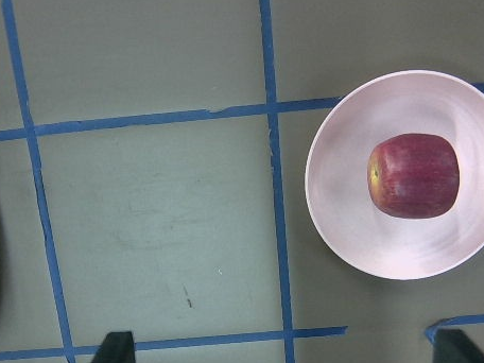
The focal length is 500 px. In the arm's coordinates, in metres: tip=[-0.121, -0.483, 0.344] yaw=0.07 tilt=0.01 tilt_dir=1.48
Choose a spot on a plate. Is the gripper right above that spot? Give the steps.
Plate: at (345, 225)
Going straight down, the gripper lands at: (266, 194)
Gap right in the picture: about 0.077 m
Gap up in the picture: about -0.031 m
Picture right, in the arm's axes = (cos(yaw), sin(yaw)) = (cos(0.07), sin(0.07)) = (0.998, 0.070)
Picture up, in the arm's axes = (-sin(yaw), cos(yaw)) = (-0.070, 0.998)
Move = gap right * picture right + gap up * picture up = 0.077 * (0.998, 0.070) + (-0.031) * (-0.070, 0.998) = (0.079, -0.026) m
Target = tip + move = (-0.121, -0.483) + (0.079, -0.026) = (-0.042, -0.509) m
Distance to move = sqrt(0.079^2 + (-0.026)^2) = 0.083 m
Lined up (within 0.02 m)? 0.083 >= 0.02, so no
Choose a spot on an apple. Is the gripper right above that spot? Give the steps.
Apple: at (414, 176)
Going straight down, the gripper lands at: (266, 194)
Gap right in the picture: about 0.121 m
Gap up in the picture: about 0.023 m
Picture right, in the arm's axes = (cos(yaw), sin(yaw)) = (cos(0.07), sin(0.07)) = (0.998, 0.070)
Picture up, in the arm's axes = (-sin(yaw), cos(yaw)) = (-0.070, 0.998)
Move = gap right * picture right + gap up * picture up = 0.121 * (0.998, 0.070) + 0.023 * (-0.070, 0.998) = (0.119, 0.031) m
Target = tip + move = (-0.121, -0.483) + (0.119, 0.031) = (-0.002, -0.452) m
Distance to move = sqrt(0.119^2 + 0.031^2) = 0.123 m
Lined up (within 0.02 m)? 0.123 >= 0.02, so no
